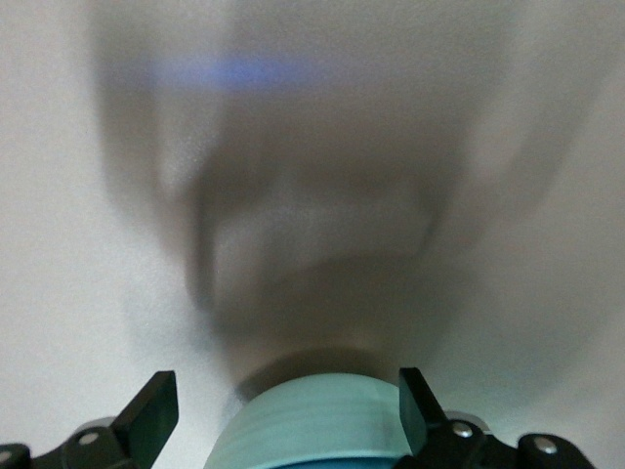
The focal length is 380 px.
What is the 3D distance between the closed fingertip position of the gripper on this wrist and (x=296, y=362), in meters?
0.035

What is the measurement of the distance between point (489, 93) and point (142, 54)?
0.365 ft

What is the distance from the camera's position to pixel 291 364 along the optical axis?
0.199 meters

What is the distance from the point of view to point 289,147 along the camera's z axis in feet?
0.429

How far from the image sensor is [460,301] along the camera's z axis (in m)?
0.178

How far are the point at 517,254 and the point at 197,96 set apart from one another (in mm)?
143

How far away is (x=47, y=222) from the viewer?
5.60 inches

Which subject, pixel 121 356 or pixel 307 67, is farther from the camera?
pixel 121 356

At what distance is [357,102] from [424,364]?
148 mm

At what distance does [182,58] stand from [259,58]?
24mm

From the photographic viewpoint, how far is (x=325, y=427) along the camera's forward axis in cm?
14.7

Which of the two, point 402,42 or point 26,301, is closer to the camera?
point 402,42

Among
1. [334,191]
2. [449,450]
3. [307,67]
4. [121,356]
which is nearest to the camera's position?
[449,450]

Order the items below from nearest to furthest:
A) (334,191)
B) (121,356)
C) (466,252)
(334,191), (466,252), (121,356)

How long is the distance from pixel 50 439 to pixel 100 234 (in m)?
0.173

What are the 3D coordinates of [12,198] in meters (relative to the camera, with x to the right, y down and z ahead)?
(-0.110, -0.013, 0.135)

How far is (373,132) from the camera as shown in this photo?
129 mm

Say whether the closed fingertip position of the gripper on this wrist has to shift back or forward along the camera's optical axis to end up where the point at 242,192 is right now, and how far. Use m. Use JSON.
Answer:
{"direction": "back", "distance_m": 0.023}

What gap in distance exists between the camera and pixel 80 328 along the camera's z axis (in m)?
0.176

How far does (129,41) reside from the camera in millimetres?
112

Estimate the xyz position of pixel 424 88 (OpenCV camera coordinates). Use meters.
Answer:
(0.036, -0.048, 0.123)

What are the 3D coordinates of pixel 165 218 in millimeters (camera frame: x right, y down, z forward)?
(-57, -7, 145)

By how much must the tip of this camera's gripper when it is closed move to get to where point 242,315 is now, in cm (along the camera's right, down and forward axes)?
(-2.3, -2.3, 1.2)

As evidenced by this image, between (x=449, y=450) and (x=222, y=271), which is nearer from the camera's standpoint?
(x=449, y=450)

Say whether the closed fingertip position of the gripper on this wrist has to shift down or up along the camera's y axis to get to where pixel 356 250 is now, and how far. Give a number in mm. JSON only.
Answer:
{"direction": "up", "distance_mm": 54}

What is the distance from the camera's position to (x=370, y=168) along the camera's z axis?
0.137m

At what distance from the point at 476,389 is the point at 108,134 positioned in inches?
8.92
